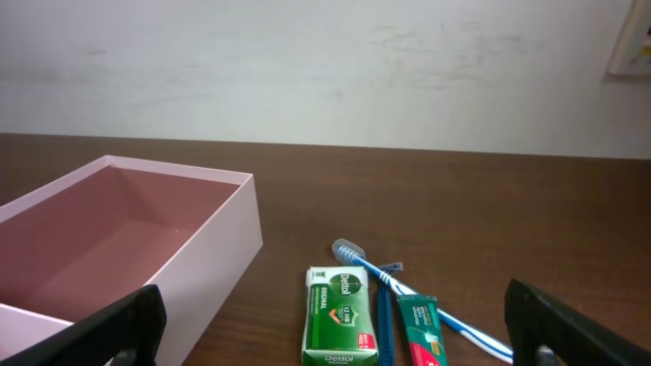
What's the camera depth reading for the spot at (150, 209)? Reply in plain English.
It's roughly 15.8 inches from the lens.
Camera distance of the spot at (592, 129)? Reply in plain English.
It's about 21.9 inches away.
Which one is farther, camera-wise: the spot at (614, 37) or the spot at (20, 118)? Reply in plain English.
That would be the spot at (20, 118).
